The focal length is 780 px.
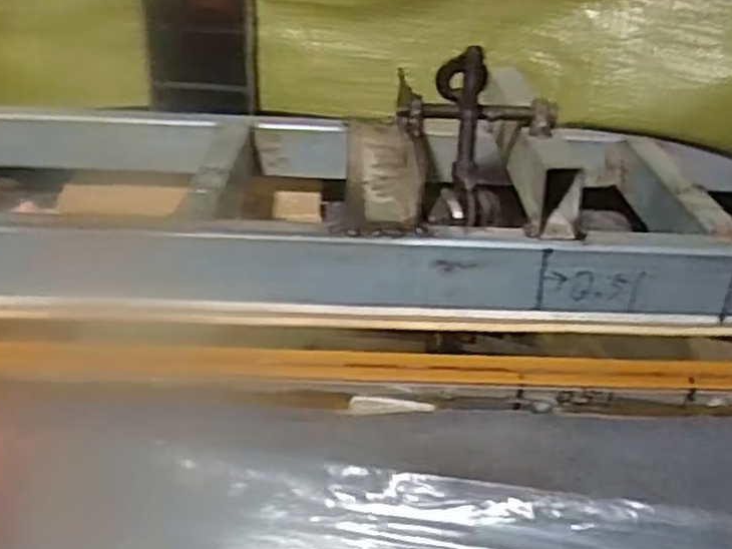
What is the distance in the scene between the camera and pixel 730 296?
0.405m

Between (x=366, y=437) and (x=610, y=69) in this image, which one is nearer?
(x=366, y=437)

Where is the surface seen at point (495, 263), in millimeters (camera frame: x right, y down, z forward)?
(67, -5, 397)

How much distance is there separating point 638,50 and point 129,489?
16.84 inches

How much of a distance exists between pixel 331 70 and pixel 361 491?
32.3cm

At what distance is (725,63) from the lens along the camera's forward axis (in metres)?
0.508

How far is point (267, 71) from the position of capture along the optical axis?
597mm

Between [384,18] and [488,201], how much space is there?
21.9cm

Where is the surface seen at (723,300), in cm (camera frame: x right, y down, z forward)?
(18.9, 1.4, 40.5)

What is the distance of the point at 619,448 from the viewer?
46.2 cm

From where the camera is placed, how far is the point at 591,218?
0.617 metres

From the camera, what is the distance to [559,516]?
397 mm

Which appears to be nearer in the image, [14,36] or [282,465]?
[282,465]

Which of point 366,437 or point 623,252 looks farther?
point 366,437

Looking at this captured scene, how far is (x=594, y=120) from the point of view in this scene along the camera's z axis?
0.557 metres

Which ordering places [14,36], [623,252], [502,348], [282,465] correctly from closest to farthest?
1. [623,252]
2. [282,465]
3. [502,348]
4. [14,36]

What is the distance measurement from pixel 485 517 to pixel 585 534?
0.051m

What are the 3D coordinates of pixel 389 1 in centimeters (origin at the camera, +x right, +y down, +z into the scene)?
(1.7, -19.5, 55.8)

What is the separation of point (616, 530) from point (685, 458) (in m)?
0.100

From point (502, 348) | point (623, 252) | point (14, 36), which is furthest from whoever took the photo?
point (14, 36)

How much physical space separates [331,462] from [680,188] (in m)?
0.266

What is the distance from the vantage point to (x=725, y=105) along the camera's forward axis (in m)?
0.522

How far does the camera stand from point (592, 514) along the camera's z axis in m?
0.394
